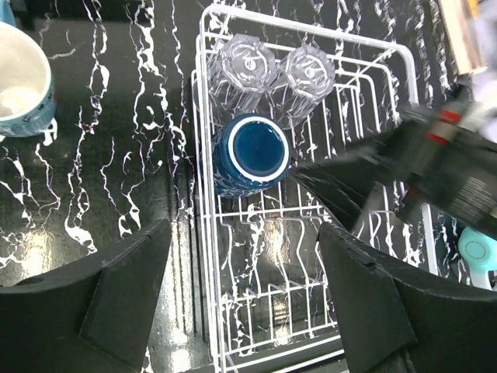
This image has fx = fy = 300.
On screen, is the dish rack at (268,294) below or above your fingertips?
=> below
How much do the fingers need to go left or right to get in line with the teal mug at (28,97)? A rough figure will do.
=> 24 centimeters left
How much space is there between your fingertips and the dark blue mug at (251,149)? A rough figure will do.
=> 18 centimeters
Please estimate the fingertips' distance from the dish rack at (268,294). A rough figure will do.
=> 30 centimeters
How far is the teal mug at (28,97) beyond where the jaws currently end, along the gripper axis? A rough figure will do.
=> 20 centimeters
